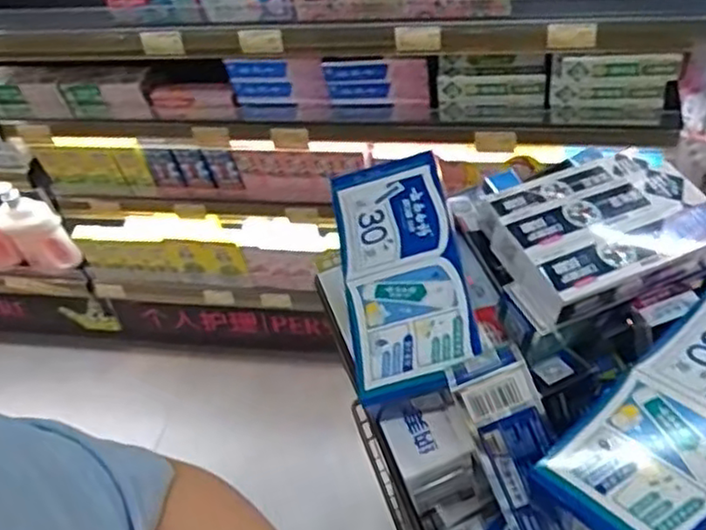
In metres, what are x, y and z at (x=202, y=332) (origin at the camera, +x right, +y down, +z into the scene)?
(-0.391, 0.176, 1.815)

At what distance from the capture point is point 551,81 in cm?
105.8

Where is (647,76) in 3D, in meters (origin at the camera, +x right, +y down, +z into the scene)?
(0.451, -0.288, 1.029)

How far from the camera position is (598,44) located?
101.0cm

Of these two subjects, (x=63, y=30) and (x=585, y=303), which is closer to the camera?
(x=585, y=303)

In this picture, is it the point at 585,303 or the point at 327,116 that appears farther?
the point at 327,116

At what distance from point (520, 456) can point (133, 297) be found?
1412 millimetres

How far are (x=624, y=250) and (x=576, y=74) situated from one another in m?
0.576

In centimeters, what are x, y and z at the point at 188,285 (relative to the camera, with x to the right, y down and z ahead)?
(-38.3, 4.8, 164.3)

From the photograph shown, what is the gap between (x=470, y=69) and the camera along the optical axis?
3.581 ft

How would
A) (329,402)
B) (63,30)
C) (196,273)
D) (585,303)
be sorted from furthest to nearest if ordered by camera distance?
1. (329,402)
2. (196,273)
3. (63,30)
4. (585,303)

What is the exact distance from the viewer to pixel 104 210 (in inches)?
60.61

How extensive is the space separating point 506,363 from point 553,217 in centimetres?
16.4

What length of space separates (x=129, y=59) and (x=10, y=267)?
0.810 metres

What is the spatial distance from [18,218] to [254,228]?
21.74 inches

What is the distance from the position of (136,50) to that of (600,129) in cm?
77.9

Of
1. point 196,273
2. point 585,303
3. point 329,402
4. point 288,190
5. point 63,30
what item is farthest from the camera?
point 329,402

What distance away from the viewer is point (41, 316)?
1.886 m

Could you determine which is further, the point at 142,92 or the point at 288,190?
the point at 288,190

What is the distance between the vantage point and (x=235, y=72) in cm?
117.4

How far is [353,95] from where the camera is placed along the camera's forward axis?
1.166 m

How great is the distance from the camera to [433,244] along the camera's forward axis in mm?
599

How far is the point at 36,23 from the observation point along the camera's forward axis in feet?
3.832
